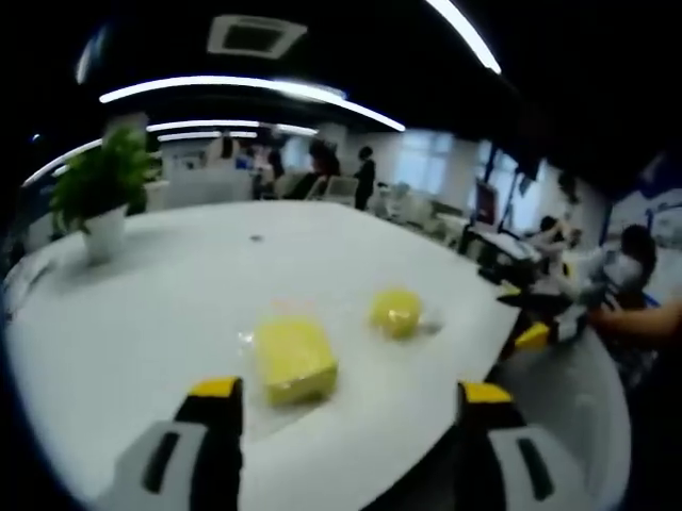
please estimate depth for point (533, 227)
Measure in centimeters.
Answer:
About 294.9 cm
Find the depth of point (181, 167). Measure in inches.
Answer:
About 132.5 in
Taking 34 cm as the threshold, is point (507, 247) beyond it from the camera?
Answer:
Yes
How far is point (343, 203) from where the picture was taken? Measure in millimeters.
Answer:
About 3053 mm
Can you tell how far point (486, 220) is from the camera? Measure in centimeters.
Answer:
About 88.5 cm
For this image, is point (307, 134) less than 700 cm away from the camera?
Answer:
Yes
